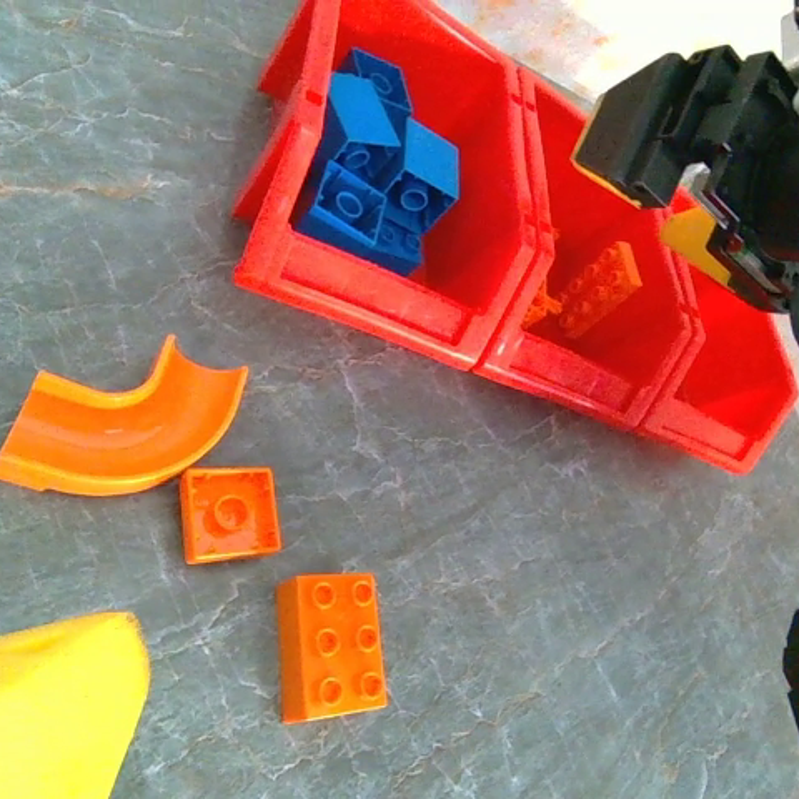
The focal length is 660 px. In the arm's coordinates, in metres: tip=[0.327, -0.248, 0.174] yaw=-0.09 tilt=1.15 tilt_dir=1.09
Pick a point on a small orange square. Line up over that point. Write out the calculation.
Small orange square: pixel (230, 515)
Where the gripper would land: (132, 728)
Offset right in the picture ≈ 0.014 m
Offset up in the picture ≈ 0.070 m
Picture right, in the arm's axes = (cos(yaw), sin(yaw)) = (cos(-0.09), sin(-0.09)) = (0.996, -0.090)
Picture up, in the arm's axes = (-sin(yaw), cos(yaw)) = (0.090, 0.996)
Move = offset right × picture right + offset up × picture up = 0.014 × (0.996, -0.090) + 0.070 × (0.090, 0.996) = (0.020, 0.068) m
New position = tip + move = (0.327, -0.248) + (0.020, 0.068) = (0.347, -0.180) m
Distance to move = √(0.020² + 0.068²) = 0.071 m
Lined up before moving (within 0.02 m)? 0.071 ≥ 0.02, so no
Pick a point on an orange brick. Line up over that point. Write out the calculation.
Orange brick: pixel (332, 646)
Where the gripper would land: (132, 728)
Offset right in the picture ≈ 0.054 m
Offset up in the picture ≈ 0.027 m
Picture right, in the arm's axes = (cos(yaw), sin(yaw)) = (cos(-0.09), sin(-0.09)) = (0.996, -0.090)
Picture up, in the arm's axes = (-sin(yaw), cos(yaw)) = (0.090, 0.996)
Move = offset right × picture right + offset up × picture up = 0.054 × (0.996, -0.090) + 0.027 × (0.090, 0.996) = (0.056, 0.022) m
New position = tip + move = (0.327, -0.248) + (0.056, 0.022) = (0.383, -0.226) m
Distance to move = √(0.056² + 0.022²) = 0.060 m
Lined up before moving (within 0.02 m)? 0.060 ≥ 0.02, so no
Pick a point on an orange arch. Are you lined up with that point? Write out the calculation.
Orange arch: pixel (120, 430)
Where the gripper would land: (132, 728)
Offset right in the picture ≈ -0.030 m
Offset up in the picture ≈ 0.089 m
Picture right, in the arm's axes = (cos(yaw), sin(yaw)) = (cos(-0.09), sin(-0.09)) = (0.996, -0.090)
Picture up, in the arm's axes = (-sin(yaw), cos(yaw)) = (0.090, 0.996)
Move = offset right × picture right + offset up × picture up = -0.030 × (0.996, -0.090) + 0.089 × (0.090, 0.996) = (-0.022, 0.091) m
New position = tip + move = (0.327, -0.248) + (-0.022, 0.091) = (0.305, -0.157) m
Distance to move = √((-0.022)² + 0.091²) = 0.094 m
Lined up (within 0.02 m)? 0.094 ≥ 0.02, so no
